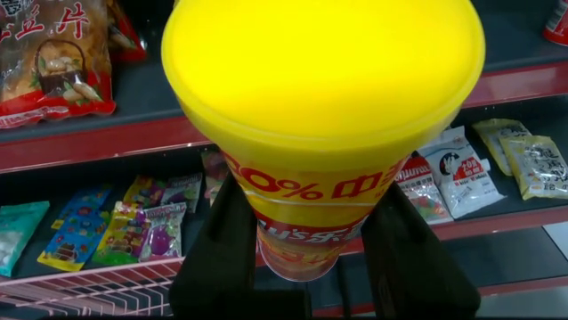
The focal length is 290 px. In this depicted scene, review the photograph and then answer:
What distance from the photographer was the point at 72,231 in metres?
0.752

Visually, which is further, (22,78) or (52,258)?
(52,258)

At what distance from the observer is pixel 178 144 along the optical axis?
14.44 inches

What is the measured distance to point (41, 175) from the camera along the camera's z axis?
90.2 cm

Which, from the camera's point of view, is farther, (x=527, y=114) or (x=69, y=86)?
(x=527, y=114)

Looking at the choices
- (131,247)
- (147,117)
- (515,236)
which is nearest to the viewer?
(147,117)

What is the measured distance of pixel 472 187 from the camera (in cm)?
69.0

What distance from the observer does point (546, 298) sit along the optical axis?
1.004 meters

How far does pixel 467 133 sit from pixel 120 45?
875 mm

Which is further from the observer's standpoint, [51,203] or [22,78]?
[51,203]

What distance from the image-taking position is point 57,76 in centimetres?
37.3

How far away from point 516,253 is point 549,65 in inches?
37.24

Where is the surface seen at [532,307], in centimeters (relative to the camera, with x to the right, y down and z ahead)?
(87.6, 52.0, 100.4)

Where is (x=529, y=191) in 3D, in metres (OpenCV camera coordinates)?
(0.583, 0.074, 0.680)

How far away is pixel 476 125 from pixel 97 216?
109.8cm

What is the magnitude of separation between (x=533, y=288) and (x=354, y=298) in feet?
2.097

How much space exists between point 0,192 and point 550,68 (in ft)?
4.342

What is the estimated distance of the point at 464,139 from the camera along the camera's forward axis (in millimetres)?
756

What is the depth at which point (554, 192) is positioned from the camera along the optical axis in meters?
0.676

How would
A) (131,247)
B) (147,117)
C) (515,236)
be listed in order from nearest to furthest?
1. (147,117)
2. (131,247)
3. (515,236)

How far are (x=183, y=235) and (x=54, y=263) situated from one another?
13.63 inches

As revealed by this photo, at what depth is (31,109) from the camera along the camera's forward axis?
0.381m

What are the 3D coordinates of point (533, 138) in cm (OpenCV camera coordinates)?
(66.5, -5.7, 76.6)
